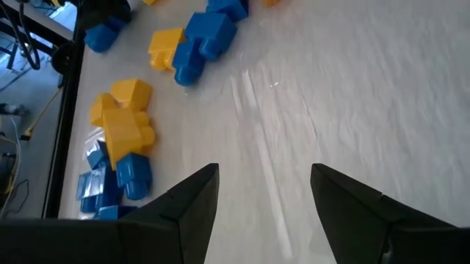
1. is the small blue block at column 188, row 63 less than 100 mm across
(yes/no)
yes
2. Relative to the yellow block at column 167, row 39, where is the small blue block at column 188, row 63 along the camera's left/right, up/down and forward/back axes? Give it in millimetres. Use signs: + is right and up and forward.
(40, -48, -37)
